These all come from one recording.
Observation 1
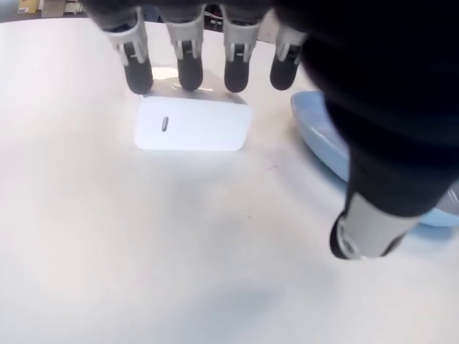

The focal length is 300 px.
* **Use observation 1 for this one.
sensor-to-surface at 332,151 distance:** 19.6 cm.
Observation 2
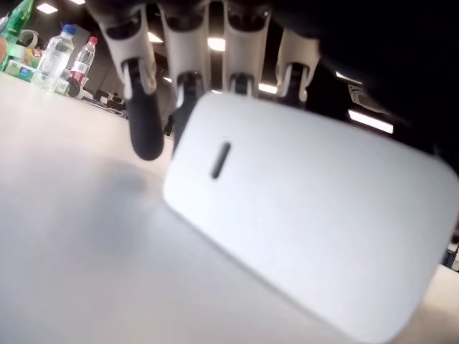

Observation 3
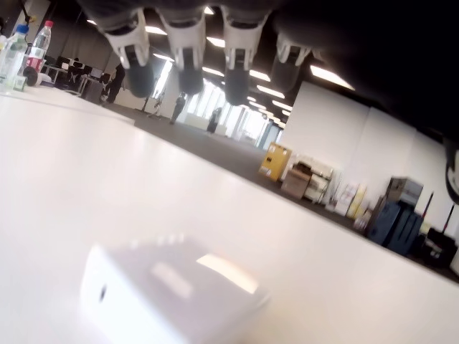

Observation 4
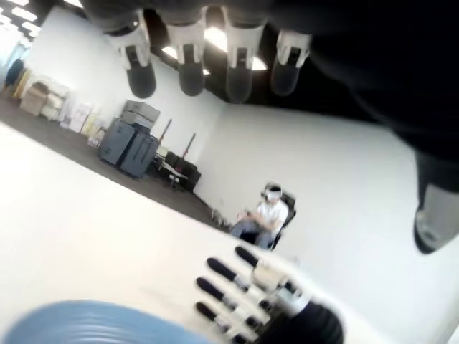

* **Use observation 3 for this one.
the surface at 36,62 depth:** 84.7 cm.
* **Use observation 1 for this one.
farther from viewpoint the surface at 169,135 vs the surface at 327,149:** The surface at 327,149.
